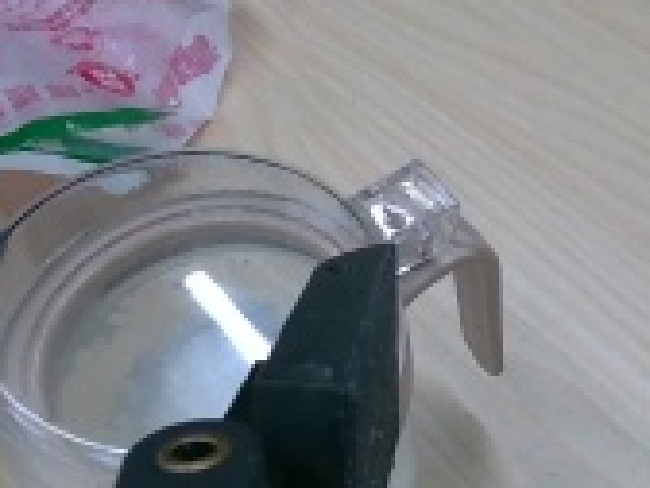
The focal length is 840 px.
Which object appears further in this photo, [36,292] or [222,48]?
[222,48]

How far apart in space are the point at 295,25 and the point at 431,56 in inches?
2.58

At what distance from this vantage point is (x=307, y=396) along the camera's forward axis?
2.83 inches

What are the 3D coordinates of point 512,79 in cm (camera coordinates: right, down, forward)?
(8.0, -7.0, 35.1)

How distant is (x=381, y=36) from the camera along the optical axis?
379 mm

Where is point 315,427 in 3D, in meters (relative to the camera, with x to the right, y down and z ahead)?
(-0.001, 0.016, 0.072)

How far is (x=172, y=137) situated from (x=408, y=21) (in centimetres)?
12.4

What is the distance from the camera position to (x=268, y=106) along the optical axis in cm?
35.6

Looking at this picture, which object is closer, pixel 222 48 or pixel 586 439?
pixel 586 439

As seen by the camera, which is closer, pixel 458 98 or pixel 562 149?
pixel 562 149

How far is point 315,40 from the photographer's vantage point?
381mm

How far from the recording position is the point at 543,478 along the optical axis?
9.36 inches

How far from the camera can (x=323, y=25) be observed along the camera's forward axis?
15.30 inches

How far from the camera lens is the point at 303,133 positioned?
1.127 ft

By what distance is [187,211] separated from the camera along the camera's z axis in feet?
0.635

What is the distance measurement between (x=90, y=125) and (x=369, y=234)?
15.7 cm

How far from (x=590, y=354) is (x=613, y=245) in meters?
0.047
